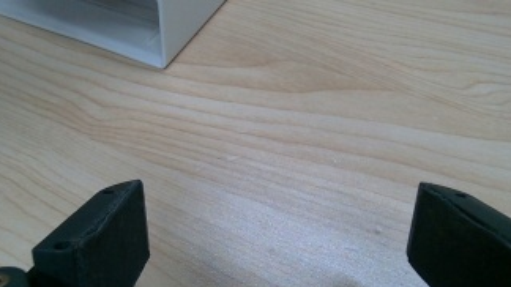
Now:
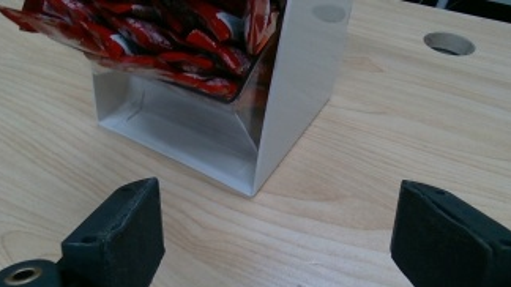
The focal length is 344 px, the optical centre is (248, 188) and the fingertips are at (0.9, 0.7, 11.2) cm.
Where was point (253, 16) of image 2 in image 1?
out of view
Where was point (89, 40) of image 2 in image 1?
out of view
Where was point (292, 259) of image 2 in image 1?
[212, 130]
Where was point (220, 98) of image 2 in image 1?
out of view
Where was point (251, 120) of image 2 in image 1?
out of view
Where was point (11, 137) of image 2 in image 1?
out of view
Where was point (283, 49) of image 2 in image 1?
out of view
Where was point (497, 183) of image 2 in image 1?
[454, 35]
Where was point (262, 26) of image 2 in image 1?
out of view
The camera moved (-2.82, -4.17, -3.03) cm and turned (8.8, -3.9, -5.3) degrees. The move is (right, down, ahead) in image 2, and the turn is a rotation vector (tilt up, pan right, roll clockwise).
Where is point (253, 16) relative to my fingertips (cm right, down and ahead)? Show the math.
Match in image 1: out of view, so can't triangulate
Depth ≈ 13.9 cm
Right of the camera = (x − centre x) × depth / focal length = (253 − 248) × 13.9 / 344 = 0.2 cm
Down from the camera = (y − centre y) × depth / focal length = (16 − 188) × 13.9 / 344 = -7.0 cm
From the fingertips = (right, down, depth) − fingertips = (0.2, -7.0, 13.9) − (0.9, 0.7, 11.2) = (-0.7, -7.7, 2.7) cm
Is that point where the fingertips would close? no
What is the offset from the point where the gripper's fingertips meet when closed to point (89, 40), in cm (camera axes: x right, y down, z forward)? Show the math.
Match in image 1: out of view, so can't triangulate
Depth ≈ 15.5 cm
Right of the camera ≈ -7.3 cm
Down from the camera ≈ -6.8 cm
From the fingertips = (right, down, depth) − fingertips = (-7.3, -6.8, 15.5) − (0.9, 0.7, 11.2) = (-8.2, -7.5, 4.3) cm
Is that point where the fingertips would close? no
